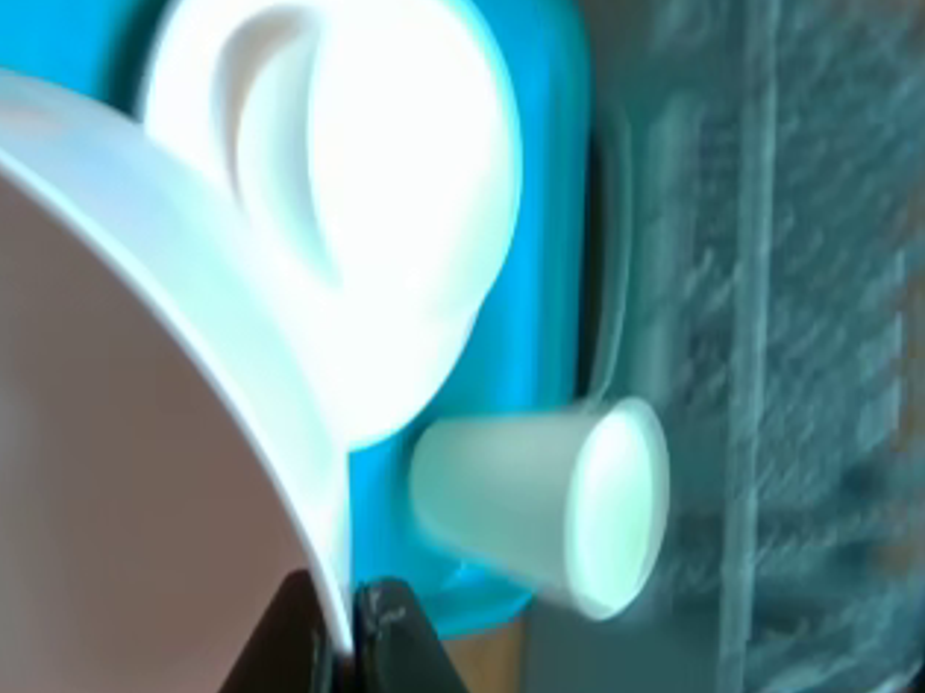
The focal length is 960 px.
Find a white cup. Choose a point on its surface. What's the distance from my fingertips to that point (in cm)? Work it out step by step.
Where the fingertips would meet: pixel (336, 618), depth ≈ 9.5 cm
White cup: pixel (535, 485), depth ≈ 35.1 cm
Forward = object depth - fingertip depth = 35.1 - 9.5 = 25.6 cm
Right of the fingertips ≈ 7.1 cm
Down from the fingertips ≈ 4.2 cm
Distance = √(forward² + right² + down²) = √(25.6² + 7.1² + 4.2²) = 26.9 cm
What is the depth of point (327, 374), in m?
0.34
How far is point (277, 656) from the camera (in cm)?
7.4
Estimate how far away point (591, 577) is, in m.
0.35
